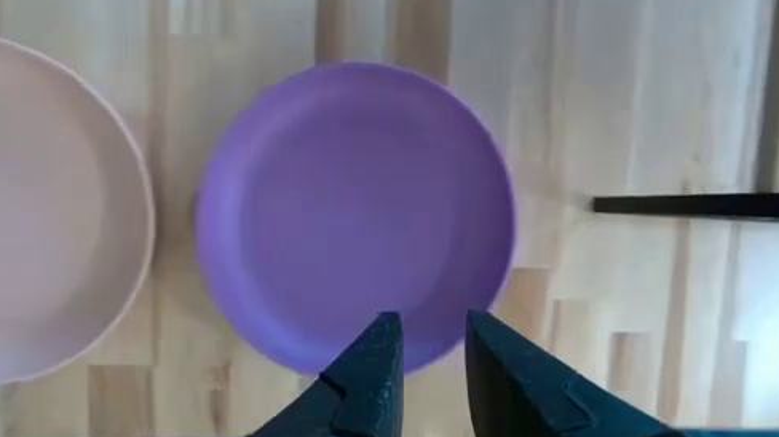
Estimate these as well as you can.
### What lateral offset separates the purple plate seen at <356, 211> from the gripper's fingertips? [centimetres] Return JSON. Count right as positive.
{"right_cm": -3.1}

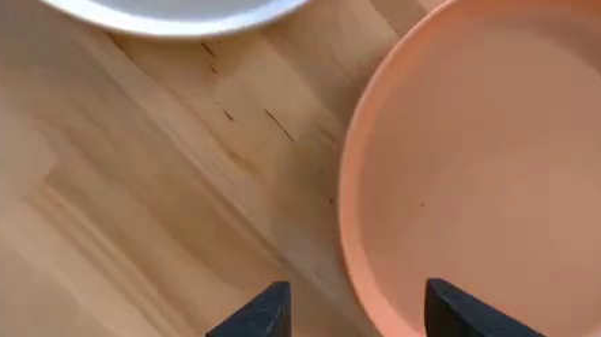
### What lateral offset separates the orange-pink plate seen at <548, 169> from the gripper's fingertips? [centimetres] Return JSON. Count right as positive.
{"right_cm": 10.0}

